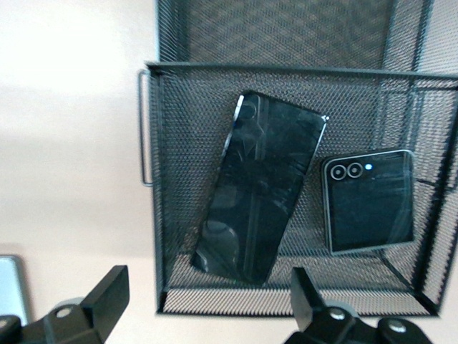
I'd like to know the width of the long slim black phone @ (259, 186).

6.6 cm

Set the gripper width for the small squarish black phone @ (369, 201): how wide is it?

7.2 cm

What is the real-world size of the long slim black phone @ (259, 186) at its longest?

15.3 cm

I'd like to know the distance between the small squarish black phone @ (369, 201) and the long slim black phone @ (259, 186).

9.1 cm

